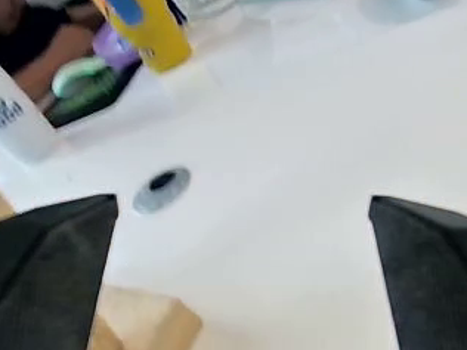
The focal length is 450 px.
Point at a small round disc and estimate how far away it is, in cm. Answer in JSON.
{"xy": [161, 189], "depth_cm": 38.0}
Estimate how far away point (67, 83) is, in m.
0.82
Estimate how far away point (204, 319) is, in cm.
25.4
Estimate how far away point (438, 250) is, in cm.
7.2
